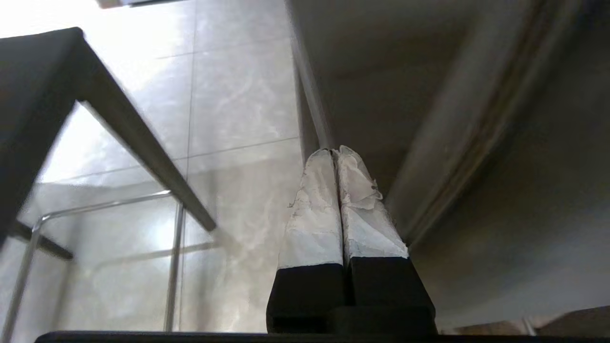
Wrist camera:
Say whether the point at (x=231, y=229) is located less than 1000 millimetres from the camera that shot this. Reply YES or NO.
YES
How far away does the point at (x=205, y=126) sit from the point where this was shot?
approximately 110.8 centimetres
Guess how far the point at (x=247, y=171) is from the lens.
approximately 97.6 centimetres
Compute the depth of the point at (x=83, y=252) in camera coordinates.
approximately 83.6 centimetres
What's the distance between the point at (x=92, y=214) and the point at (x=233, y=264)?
approximately 47.5 centimetres
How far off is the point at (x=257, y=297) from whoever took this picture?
approximately 74.8 centimetres
